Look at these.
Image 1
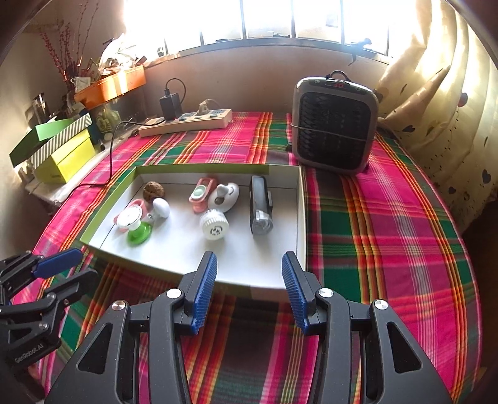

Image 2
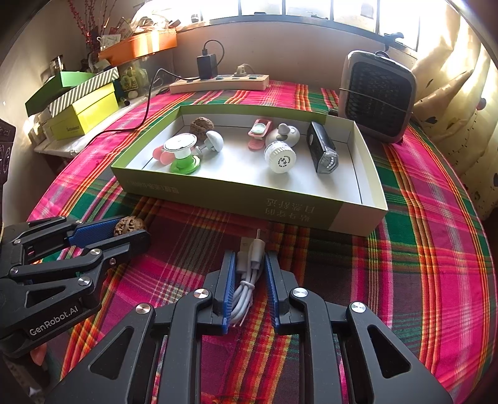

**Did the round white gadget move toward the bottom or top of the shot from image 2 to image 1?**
bottom

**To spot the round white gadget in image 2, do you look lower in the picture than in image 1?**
no

